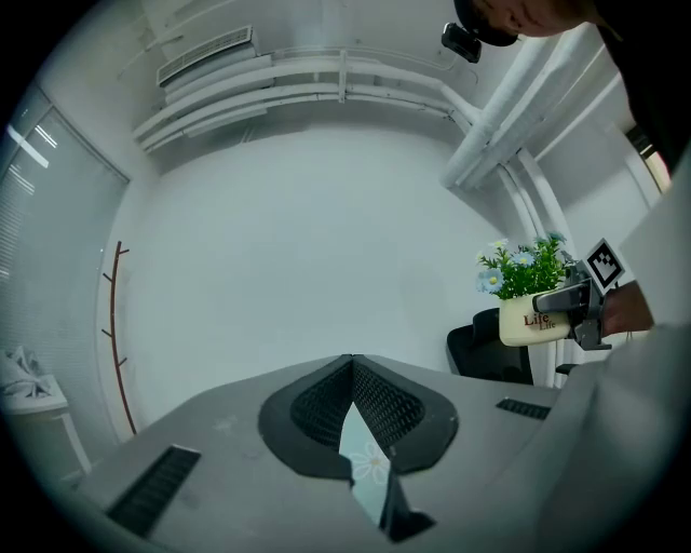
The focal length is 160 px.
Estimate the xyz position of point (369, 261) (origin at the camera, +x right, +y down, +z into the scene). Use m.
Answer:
(0.122, -0.072, 0.843)

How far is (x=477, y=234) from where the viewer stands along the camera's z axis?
0.954 meters

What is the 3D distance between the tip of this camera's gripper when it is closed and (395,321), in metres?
0.734

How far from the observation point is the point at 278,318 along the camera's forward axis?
0.744m

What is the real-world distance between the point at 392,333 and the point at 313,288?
1.468ft

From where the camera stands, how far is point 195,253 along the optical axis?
0.776 m

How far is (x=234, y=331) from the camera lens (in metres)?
0.707

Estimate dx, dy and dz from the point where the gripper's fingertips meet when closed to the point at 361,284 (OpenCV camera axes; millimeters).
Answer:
(66, -8, 702)

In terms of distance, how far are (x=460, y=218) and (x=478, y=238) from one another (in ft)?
0.629

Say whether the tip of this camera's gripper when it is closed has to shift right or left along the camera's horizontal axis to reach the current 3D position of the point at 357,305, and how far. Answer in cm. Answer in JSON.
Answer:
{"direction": "right", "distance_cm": 4.8}

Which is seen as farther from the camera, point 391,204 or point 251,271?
point 391,204

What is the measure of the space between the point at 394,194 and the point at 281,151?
34.98 inches

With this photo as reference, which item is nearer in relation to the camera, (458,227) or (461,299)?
(461,299)

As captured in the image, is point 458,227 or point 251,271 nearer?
point 251,271

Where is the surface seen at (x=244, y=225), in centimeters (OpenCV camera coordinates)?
(-59.3, -29.5, 83.9)

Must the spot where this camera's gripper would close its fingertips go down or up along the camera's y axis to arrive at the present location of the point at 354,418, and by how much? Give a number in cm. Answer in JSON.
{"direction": "down", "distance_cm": 56.9}

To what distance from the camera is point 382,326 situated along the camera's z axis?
77.1cm

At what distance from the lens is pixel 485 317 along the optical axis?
0.656m

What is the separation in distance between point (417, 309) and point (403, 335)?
0.505 feet

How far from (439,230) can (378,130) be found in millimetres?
1051

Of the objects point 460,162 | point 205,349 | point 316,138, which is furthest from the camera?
point 316,138

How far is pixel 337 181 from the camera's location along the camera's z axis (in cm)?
94.9

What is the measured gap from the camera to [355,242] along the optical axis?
2.827 feet

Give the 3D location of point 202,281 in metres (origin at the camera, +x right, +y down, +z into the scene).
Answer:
(-0.811, 0.032, 0.744)

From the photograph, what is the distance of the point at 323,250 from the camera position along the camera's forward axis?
839mm

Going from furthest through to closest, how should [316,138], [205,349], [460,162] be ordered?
[316,138], [460,162], [205,349]

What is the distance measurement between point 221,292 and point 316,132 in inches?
53.83
